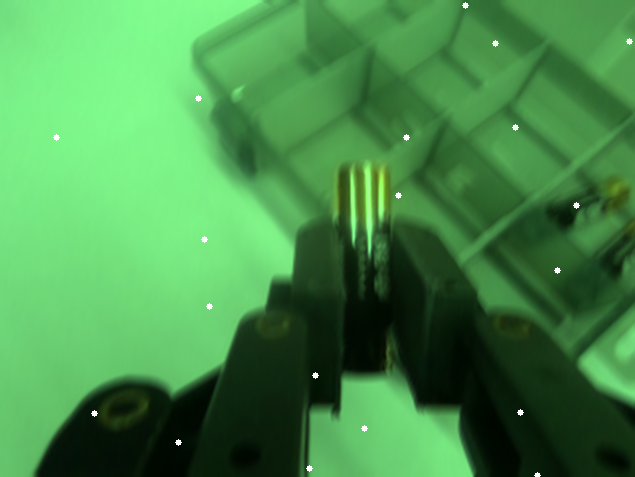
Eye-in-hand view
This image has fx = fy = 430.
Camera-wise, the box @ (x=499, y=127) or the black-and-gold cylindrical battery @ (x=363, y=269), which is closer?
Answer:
black-and-gold cylindrical battery
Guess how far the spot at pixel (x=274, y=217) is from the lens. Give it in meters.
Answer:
0.207
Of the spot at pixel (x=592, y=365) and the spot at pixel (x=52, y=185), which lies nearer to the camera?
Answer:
spot at pixel (x=592, y=365)
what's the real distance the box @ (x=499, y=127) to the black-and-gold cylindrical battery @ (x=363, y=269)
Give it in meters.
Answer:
0.158
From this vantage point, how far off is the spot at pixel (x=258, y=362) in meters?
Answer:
0.063
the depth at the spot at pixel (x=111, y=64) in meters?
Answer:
0.241
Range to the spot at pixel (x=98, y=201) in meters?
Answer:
0.212
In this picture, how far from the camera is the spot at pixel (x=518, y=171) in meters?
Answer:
0.211
